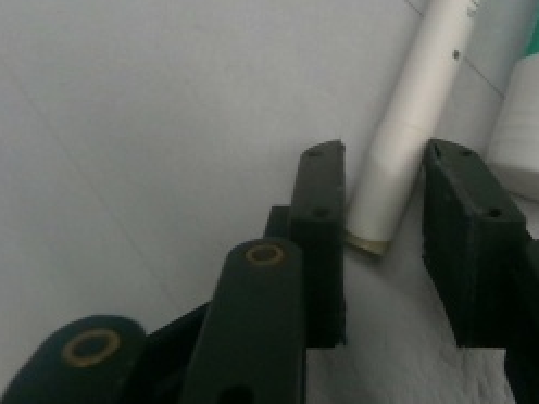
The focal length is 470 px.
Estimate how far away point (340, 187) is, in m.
0.082
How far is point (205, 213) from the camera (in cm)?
11.6
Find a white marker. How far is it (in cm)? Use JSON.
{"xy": [405, 131], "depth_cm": 11.0}
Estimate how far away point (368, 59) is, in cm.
12.1
